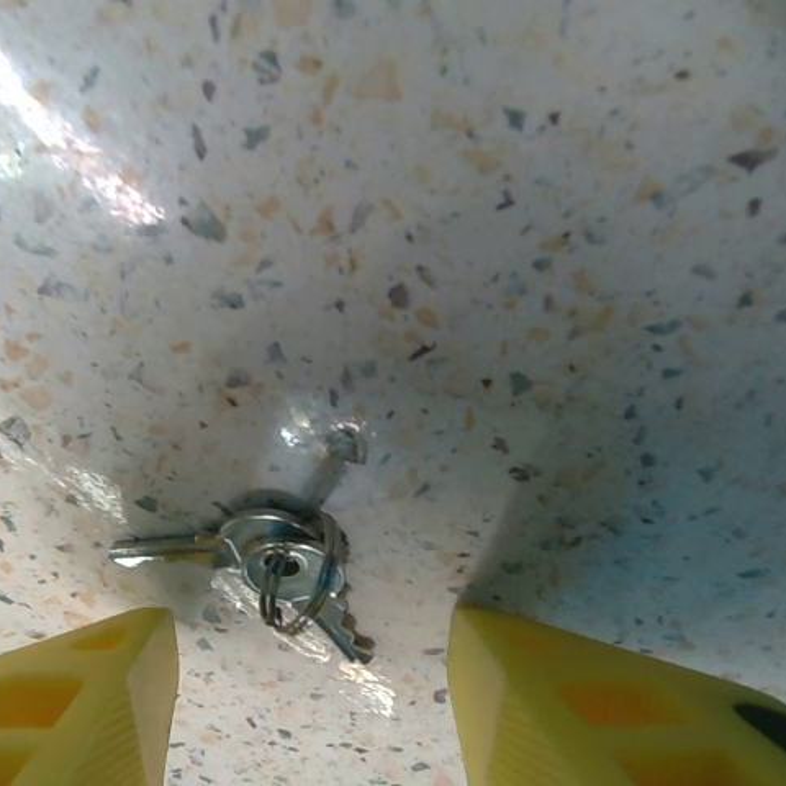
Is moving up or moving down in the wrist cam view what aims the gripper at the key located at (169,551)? up
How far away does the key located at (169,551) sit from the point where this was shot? approximately 87 mm
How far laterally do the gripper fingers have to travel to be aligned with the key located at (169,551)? left: 19 mm
